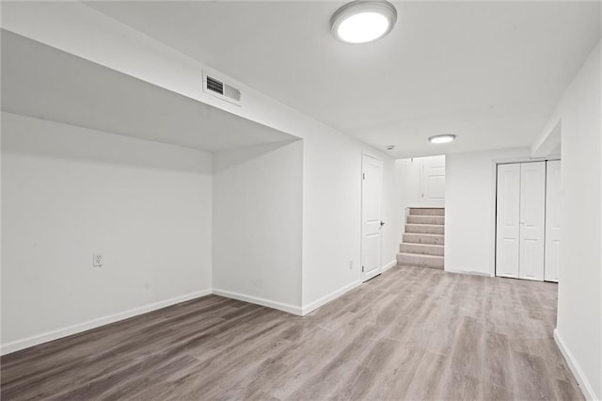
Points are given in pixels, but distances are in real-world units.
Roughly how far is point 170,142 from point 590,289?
162 inches

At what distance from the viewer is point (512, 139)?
454 cm

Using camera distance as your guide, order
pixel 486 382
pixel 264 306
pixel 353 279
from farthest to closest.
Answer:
pixel 353 279, pixel 264 306, pixel 486 382

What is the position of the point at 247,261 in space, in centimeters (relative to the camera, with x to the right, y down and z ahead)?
(-71, 81, 396)

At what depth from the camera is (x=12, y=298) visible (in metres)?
2.50

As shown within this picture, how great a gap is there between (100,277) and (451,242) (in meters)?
5.67

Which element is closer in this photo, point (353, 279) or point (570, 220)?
point (570, 220)

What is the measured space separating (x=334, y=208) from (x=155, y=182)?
230 centimetres

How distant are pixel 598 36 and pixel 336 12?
167cm

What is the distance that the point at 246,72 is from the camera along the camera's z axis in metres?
2.41

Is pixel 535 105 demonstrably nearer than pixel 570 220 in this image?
No

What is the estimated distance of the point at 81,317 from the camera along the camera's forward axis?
2934mm

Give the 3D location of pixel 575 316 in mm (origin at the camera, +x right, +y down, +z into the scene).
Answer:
(2042, 865, 2215)

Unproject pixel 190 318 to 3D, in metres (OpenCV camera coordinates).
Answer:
(-1.24, 1.32, 3.32)

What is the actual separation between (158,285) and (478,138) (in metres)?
4.95

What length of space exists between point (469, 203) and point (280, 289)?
4.08m

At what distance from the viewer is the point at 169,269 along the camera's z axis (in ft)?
12.4

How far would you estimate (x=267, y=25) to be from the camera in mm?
1804

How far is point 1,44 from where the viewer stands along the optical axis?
58.1 inches

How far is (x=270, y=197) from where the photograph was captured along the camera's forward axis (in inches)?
148

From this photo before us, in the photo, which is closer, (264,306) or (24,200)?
(24,200)

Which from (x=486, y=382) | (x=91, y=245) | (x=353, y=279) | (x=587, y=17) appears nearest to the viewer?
(x=587, y=17)

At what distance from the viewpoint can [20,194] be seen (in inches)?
101
